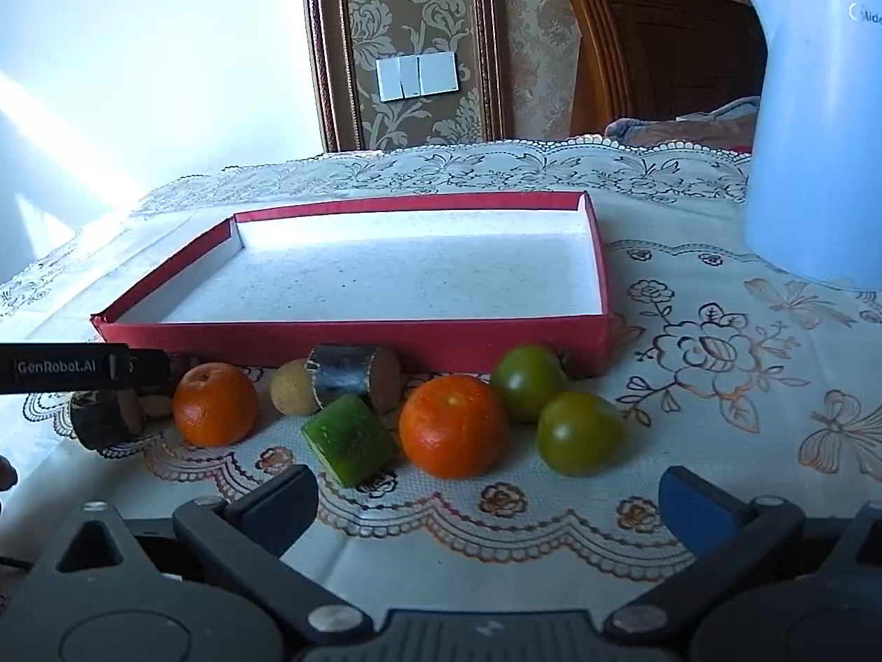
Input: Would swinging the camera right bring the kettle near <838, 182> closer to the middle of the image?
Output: yes
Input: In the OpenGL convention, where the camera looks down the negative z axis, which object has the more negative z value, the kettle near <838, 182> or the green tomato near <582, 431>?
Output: the kettle
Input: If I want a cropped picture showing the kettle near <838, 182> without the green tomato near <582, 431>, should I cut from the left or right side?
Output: left
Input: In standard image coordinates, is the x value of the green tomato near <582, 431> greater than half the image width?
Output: yes
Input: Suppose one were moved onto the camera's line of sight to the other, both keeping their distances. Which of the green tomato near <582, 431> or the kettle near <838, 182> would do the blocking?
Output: the green tomato
